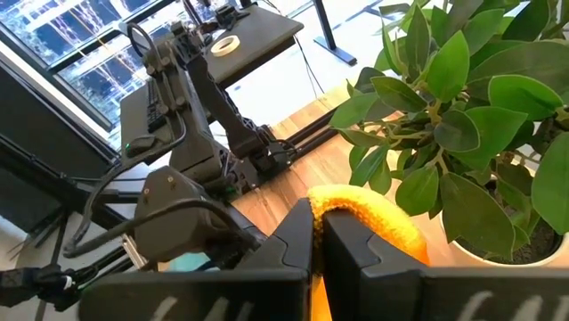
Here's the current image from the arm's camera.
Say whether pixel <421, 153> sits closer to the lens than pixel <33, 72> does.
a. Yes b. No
a. Yes

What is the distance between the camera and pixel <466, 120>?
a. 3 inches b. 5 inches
b. 5 inches

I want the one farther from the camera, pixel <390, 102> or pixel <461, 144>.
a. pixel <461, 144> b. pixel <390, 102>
b. pixel <390, 102>

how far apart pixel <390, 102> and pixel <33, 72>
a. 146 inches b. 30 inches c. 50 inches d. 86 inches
a. 146 inches

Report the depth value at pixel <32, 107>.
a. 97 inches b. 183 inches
a. 97 inches

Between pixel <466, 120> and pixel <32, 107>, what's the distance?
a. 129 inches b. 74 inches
a. 129 inches

